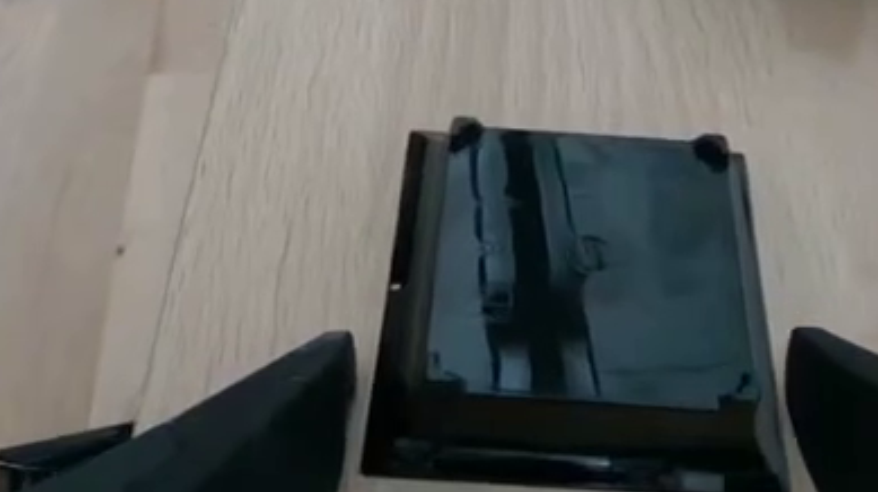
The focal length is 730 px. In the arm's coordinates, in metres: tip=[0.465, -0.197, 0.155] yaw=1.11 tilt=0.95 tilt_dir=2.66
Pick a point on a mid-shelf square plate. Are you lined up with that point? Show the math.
Mid-shelf square plate: pixel (583, 312)
Going straight down, the gripper lands at: (563, 359)
Offset right in the image ≈ 0.002 m
Offset up in the image ≈ 0.003 m
Image right, in the arm's axes = (cos(yaw), sin(yaw)) = (cos(1.11), sin(1.11)) = (0.445, 0.896)
Image up, in the arm's axes = (-sin(yaw), cos(yaw)) = (-0.896, 0.445)
Move = offset right × image right + offset up × image up = 0.002 × (0.445, 0.896) + 0.003 × (-0.896, 0.445) = (-0.002, 0.003) m
Target = tip + move = (0.465, -0.197) + (-0.002, 0.003) = (0.463, -0.194) m
Length of the move = √((-0.002)² + 0.003²) = 0.004 m
Lined up (within 0.02 m)? 0.004 < 0.02, so yes
